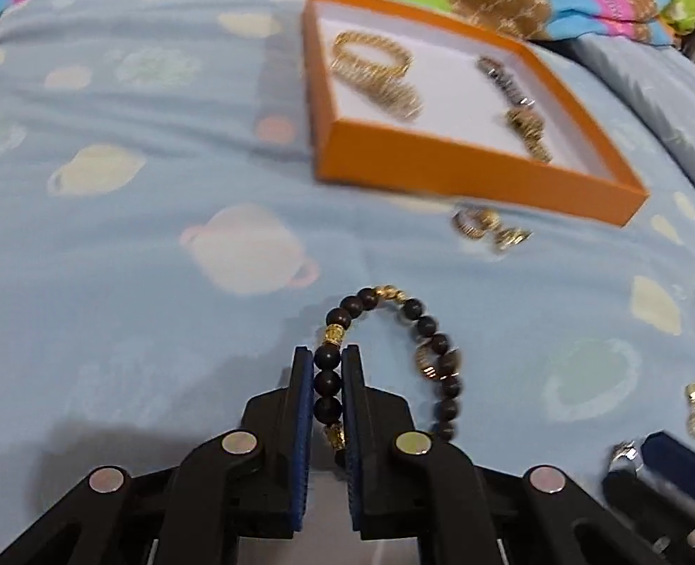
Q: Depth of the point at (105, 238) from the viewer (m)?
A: 0.146 m or so.
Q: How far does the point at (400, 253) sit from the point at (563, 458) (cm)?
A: About 10.8 cm.
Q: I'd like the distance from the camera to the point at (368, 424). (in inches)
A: The camera is 3.4 in from the point at (368, 424).
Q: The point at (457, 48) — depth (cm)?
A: Around 33.5 cm.
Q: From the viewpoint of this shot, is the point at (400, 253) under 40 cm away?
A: Yep
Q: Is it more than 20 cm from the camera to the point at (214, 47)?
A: Yep
